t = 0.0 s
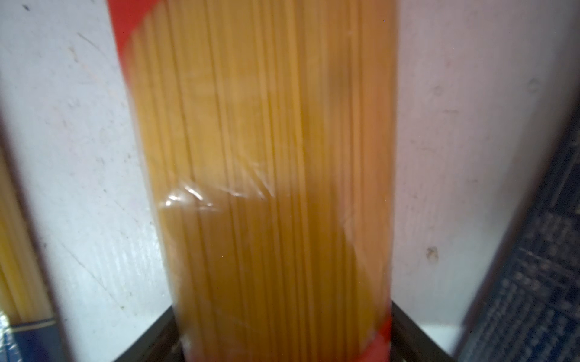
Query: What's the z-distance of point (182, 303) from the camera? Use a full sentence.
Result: The range from the camera to point (182, 303) is 6.4 cm.
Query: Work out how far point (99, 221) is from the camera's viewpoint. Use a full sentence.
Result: Measured from the camera, point (99, 221) is 9.3 cm away.
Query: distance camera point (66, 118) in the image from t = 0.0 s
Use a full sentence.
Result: Point (66, 118) in the image from t = 0.0 s has a depth from the camera of 8.3 cm.
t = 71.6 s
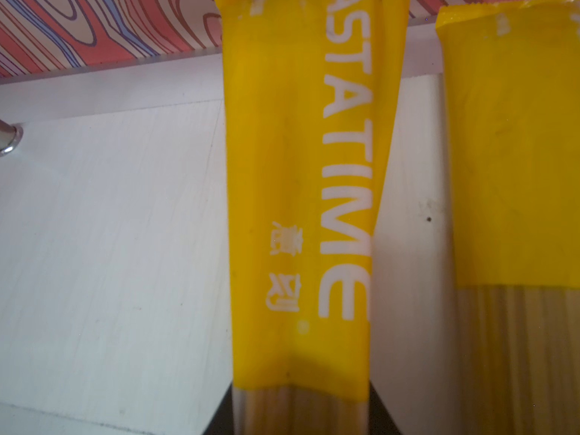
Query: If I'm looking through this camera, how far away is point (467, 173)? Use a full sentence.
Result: The z-distance from the camera to point (467, 173) is 11.5 cm.
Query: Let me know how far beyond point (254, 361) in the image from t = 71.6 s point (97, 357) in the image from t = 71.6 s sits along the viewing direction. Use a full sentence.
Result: Relative to point (254, 361) in the image from t = 71.6 s, point (97, 357) in the image from t = 71.6 s is further back by 7.6 cm.
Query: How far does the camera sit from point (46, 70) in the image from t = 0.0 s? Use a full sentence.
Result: Point (46, 70) in the image from t = 0.0 s has a depth from the camera of 7.9 cm.
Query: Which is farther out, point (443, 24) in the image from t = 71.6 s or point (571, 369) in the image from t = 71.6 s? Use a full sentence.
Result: Of the two, point (443, 24) in the image from t = 71.6 s and point (571, 369) in the image from t = 71.6 s, the farther is point (443, 24) in the image from t = 71.6 s.
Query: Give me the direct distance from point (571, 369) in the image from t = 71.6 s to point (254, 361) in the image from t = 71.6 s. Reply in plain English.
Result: Straight-line distance, point (571, 369) in the image from t = 71.6 s to point (254, 361) in the image from t = 71.6 s: 9.7 cm.
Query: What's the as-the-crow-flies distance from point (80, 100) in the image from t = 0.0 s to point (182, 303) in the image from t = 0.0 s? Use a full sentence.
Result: Taking depth into account, point (80, 100) in the image from t = 0.0 s and point (182, 303) in the image from t = 0.0 s are 8.5 cm apart.
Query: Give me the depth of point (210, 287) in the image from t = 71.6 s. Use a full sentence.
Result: The distance from the camera to point (210, 287) in the image from t = 71.6 s comes out to 14.3 cm.
